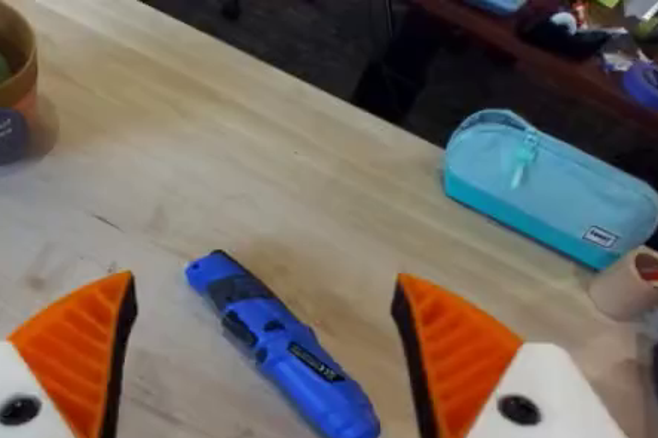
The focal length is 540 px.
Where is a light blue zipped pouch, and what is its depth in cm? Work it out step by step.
Location: (548, 187)
Edge pixels: (526, 235), (572, 147)
Span in pixels = √((572 − 526)² + (235 − 147)²) = 99 px
Physical span ≈ 10.2 cm
Distance = focal length × physical span / span in pixels = 540 × 10.2 / 99 = 55.6 cm
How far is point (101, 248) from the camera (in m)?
0.481
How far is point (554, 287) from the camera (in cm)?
59.7
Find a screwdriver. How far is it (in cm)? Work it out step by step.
Location: (285, 354)
Edge pixels: (271, 381), (317, 339)
Span in pixels = √((317 − 271)² + (381 − 339)²) = 62 px
Physical span ≈ 5.0 cm
Distance = focal length × physical span / span in pixels = 540 × 5.0 / 62 = 43.5 cm
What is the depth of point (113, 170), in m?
0.525
